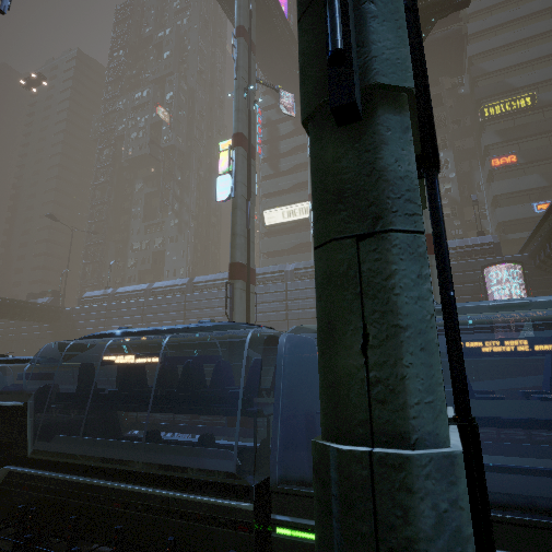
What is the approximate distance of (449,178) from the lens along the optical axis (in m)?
40.1

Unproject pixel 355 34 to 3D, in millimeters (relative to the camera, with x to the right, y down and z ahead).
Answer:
(517, -1557, 2246)

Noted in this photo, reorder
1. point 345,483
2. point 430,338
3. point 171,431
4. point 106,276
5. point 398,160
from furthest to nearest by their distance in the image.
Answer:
1. point 106,276
2. point 171,431
3. point 398,160
4. point 430,338
5. point 345,483

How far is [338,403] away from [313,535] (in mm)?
4954

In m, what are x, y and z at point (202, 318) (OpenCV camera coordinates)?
(-7.65, 4.45, 36.96)

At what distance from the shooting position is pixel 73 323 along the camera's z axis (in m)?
45.2

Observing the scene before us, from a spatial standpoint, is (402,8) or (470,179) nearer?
(402,8)

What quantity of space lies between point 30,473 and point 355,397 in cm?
967

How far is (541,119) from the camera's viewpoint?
3598cm

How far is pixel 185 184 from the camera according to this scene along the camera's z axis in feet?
205

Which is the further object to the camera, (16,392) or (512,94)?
(512,94)

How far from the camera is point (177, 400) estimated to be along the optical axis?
737 cm

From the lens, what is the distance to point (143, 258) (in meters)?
62.8

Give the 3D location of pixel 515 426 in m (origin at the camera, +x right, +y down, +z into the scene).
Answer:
(3.84, 2.41, 5.50)

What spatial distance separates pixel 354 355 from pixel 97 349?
47.0 metres

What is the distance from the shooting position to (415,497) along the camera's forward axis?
155 cm

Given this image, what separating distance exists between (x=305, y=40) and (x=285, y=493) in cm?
621

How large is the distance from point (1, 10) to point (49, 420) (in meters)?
12.3

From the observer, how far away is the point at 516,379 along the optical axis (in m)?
24.2

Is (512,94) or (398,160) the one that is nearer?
(398,160)

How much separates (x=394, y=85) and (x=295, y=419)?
6.20 m

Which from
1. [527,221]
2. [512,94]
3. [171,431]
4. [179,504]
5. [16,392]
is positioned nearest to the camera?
[179,504]

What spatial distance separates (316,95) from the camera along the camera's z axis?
2.32 meters
